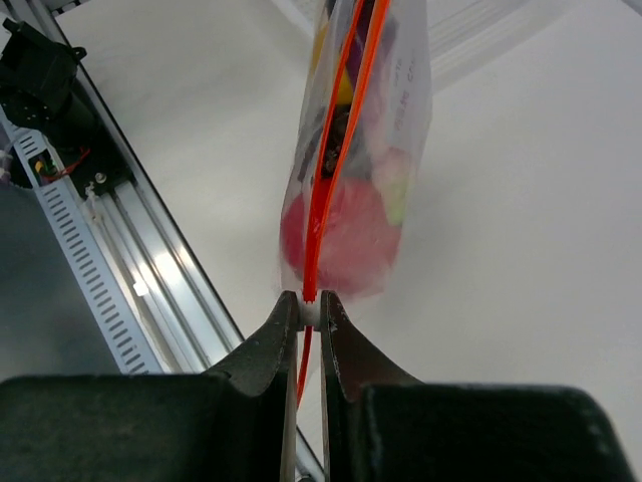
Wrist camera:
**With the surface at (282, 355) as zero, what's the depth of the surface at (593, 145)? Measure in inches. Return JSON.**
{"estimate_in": 16.1}

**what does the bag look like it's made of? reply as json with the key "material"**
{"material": "clear plastic"}

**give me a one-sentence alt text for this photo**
a black robot gripper at the edge of a clear bag of colorful items with an orange-red strip, over a white surface.

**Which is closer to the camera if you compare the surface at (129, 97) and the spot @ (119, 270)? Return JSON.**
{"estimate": "spot @ (119, 270)"}

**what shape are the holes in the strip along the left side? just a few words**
short, narrow slots

